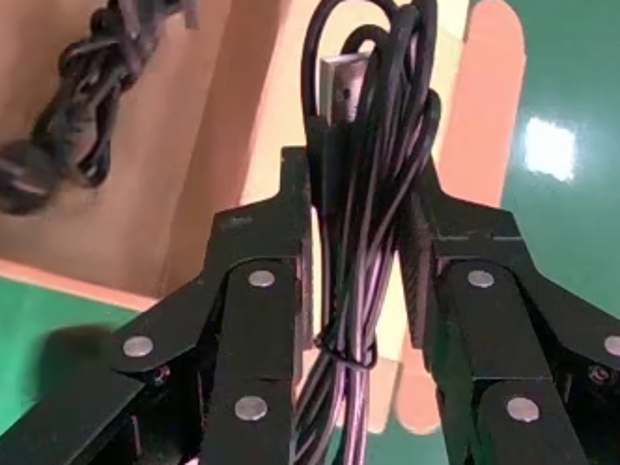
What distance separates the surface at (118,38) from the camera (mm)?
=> 374
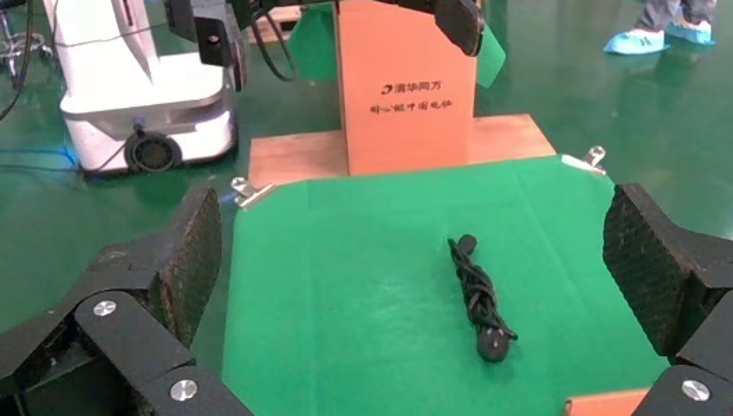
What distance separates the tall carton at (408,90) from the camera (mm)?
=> 1770
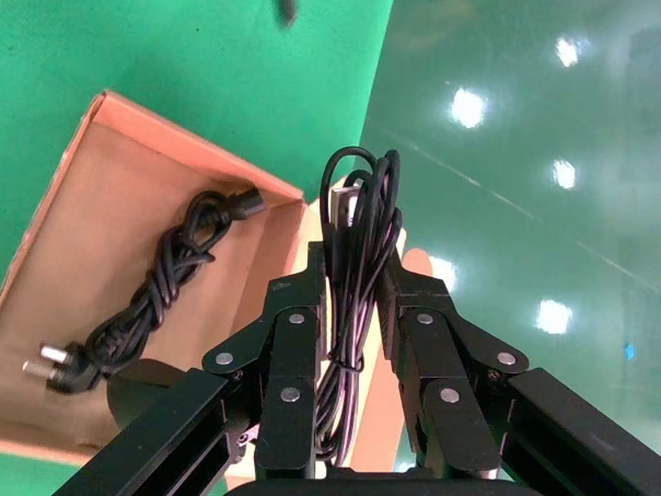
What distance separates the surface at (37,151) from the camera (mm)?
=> 334
